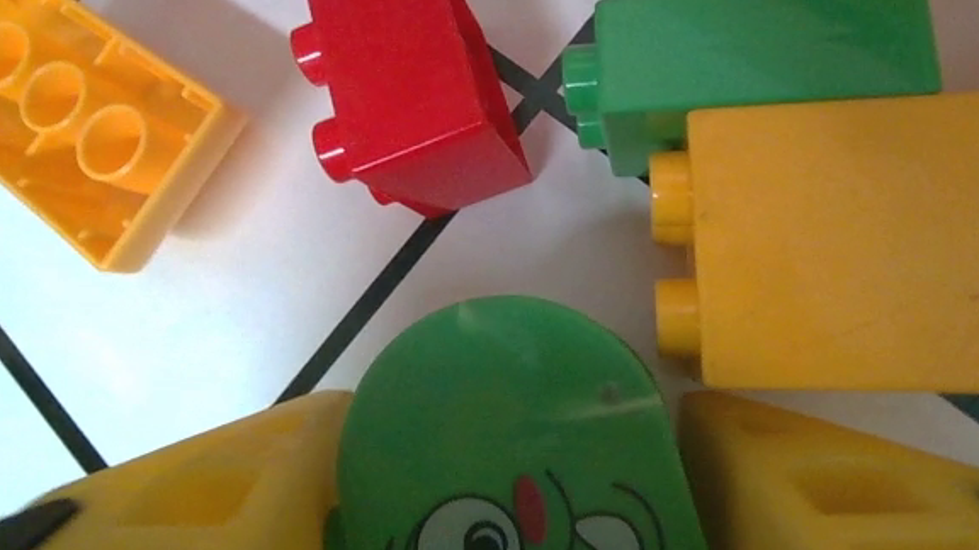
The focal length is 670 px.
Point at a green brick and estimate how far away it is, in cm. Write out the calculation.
Position in the image: (753, 63)
Edge pixels: (565, 97), (934, 35)
Size in the image = √((934 − 565)² + (97 − 35)²) = 374 px
Physical size ≈ 4.3 cm
Distance from the camera = focal length × physical size ÷ size in the image = 670 × 4.3 ÷ 374 = 7.7 cm
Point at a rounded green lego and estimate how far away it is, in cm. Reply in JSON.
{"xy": [515, 445], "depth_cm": 7.3}
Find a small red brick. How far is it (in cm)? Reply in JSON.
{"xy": [408, 72], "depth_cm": 8.8}
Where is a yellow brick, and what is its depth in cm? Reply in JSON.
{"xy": [864, 241], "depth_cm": 7.1}
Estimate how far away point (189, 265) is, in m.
0.124
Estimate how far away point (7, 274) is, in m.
0.132
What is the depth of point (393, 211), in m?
0.117
